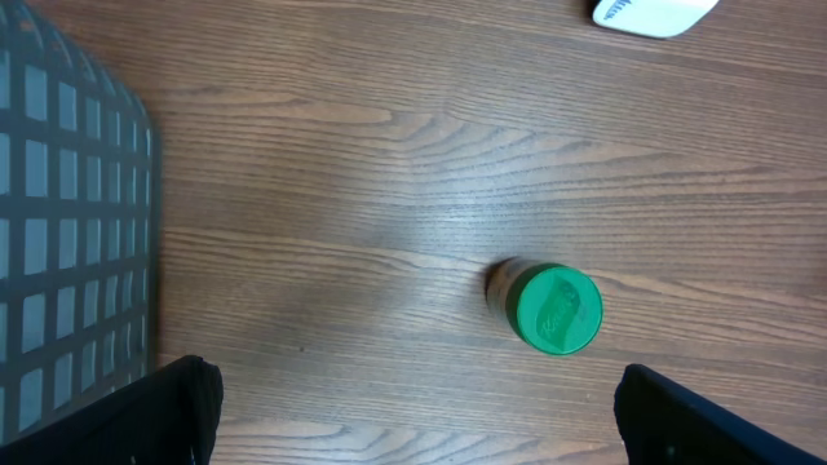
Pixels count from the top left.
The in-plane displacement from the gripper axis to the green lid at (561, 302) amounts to 10.5 cm right and 10.6 cm down.
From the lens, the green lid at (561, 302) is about 30.3 cm away.
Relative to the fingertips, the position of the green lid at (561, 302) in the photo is higher.
